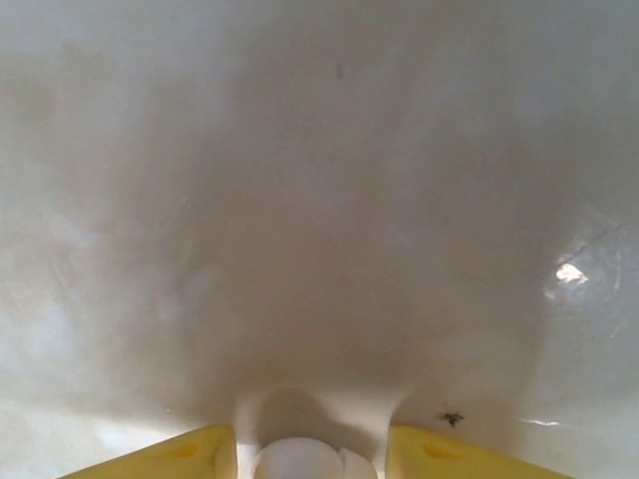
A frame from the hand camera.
**Question:** What depth does the camera see the surface at x=300, y=305 at (mm)? No need to be exact. Number only.
**Answer:** 80

**Question:** The surface at x=378, y=287 is how far from the camera (mm)? No need to be exact. Number only.
**Answer:** 77

**Question:** Using depth, how far is the surface at x=169, y=182 from the surface at x=59, y=434 (mm)? No need to be exact. Number only.
**Answer:** 65

**Question:** Compute the depth of the surface at x=555, y=219 in camera coordinates. (Unit: mm) No need to be exact. Number only.
**Answer:** 69

**Question:** Seen from the camera, which is farther off, the surface at x=169, y=182 or the surface at x=59, y=434?
**Answer:** surface at x=59, y=434

**Question:** Range to the surface at x=326, y=147 (mm)? No need to be exact. Number only.
**Answer:** 69

**Question:** Work out how far the surface at x=537, y=107 is from the camera's viewpoint. (Unit: mm) No need to be exact. Number only.
**Answer:** 63

